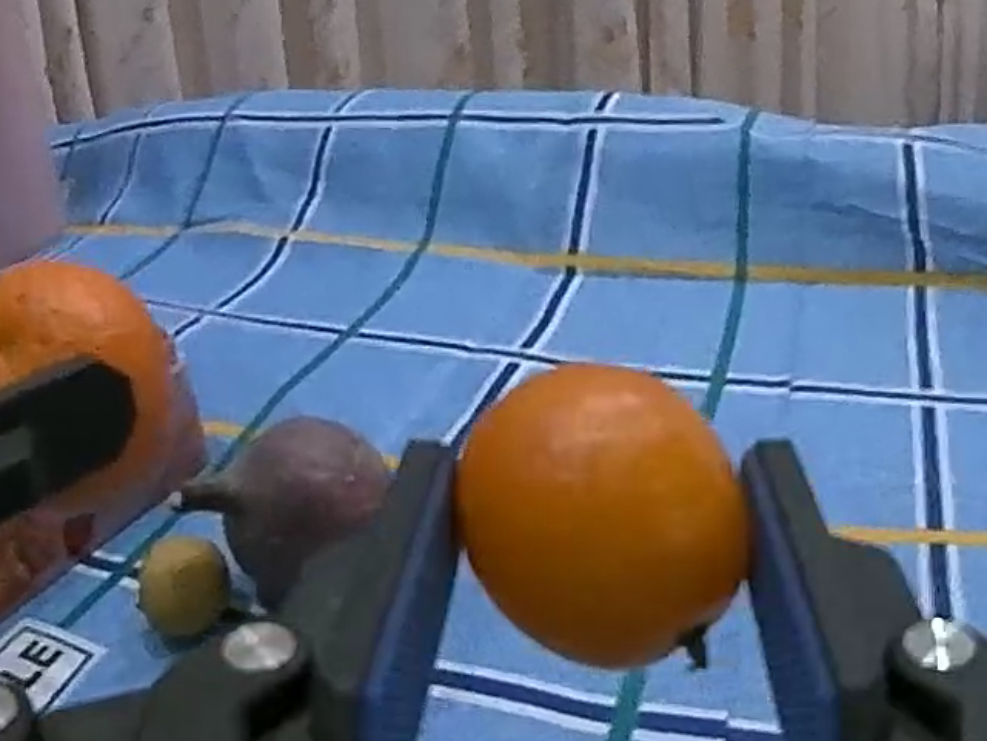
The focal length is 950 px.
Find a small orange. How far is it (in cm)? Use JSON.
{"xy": [598, 495], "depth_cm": 10.4}
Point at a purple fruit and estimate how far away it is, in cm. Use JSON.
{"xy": [307, 481], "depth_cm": 22.5}
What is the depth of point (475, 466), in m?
0.113
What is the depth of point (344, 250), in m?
0.461
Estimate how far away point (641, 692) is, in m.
0.205
